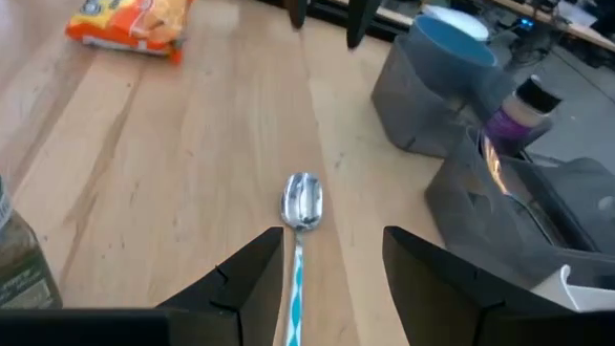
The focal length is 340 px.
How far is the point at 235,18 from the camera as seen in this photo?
496 mm

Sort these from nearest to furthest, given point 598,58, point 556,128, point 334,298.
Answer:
point 334,298 → point 598,58 → point 556,128

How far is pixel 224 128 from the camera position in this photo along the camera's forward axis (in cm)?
32.8

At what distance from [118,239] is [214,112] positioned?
16.3 centimetres

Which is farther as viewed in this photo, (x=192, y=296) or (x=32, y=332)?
(x=192, y=296)

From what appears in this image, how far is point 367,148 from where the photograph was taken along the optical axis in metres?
0.39

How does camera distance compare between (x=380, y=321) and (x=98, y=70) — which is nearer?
(x=380, y=321)

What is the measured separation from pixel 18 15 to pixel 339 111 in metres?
0.35

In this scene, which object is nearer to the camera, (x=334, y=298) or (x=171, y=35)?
(x=334, y=298)

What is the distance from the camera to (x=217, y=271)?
7.2 cm

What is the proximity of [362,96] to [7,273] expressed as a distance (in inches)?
16.48

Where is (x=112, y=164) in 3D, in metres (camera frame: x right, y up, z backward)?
(-0.151, 0.007, -0.257)

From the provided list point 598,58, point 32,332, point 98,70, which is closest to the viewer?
point 32,332

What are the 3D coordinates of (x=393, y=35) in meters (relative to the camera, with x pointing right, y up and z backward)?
(0.160, 0.260, -0.644)

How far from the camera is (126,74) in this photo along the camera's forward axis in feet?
1.08

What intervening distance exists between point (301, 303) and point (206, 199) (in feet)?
0.36

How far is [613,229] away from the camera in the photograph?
355 mm

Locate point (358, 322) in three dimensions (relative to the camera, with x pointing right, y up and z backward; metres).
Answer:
(0.036, -0.107, -0.239)

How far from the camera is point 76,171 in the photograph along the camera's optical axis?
0.24 metres

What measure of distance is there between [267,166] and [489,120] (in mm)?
301

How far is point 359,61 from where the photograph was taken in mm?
546

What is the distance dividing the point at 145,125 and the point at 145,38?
108mm

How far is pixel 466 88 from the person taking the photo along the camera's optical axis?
1.756ft
